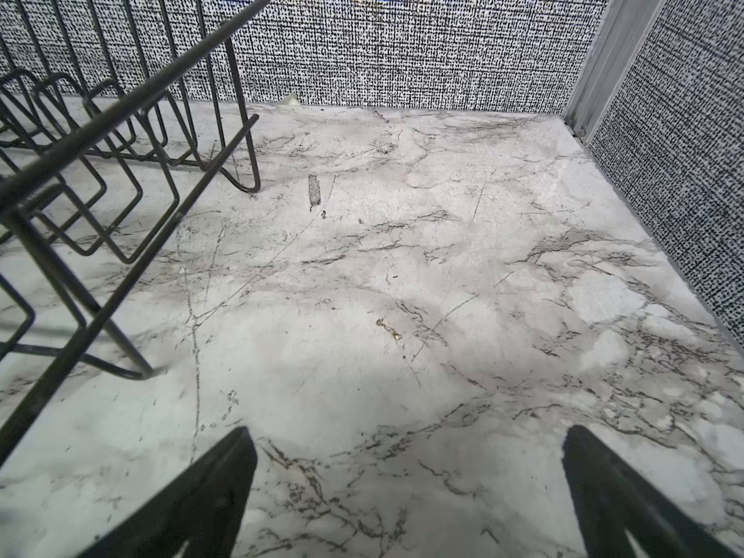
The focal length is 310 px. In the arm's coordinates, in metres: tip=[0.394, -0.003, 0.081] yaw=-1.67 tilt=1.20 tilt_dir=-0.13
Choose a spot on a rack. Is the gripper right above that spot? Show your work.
Rack: pixel (93, 129)
Where the gripper would land: (392, 489)
Gap right in the picture ≈ -0.102 m
Gap up in the picture ≈ 0.073 m
Picture right, in the arm's axes = (cos(yaw), sin(yaw)) = (cos(-1.67), sin(-1.67)) = (-0.099, -0.995)
Picture up, in the arm's axes = (-sin(yaw), cos(yaw)) = (0.995, -0.099)
Move = gap right × picture right + gap up × picture up = -0.102 × (-0.099, -0.995) + 0.073 × (0.995, -0.099) = (0.083, 0.094) m
Target = tip + move = (0.394, -0.003) + (0.083, 0.094) = (0.477, 0.091) m
Length of the move = √(0.083² + 0.094²) = 0.125 m
Lined up (within 0.02 m)? 0.125 ≥ 0.02, so no
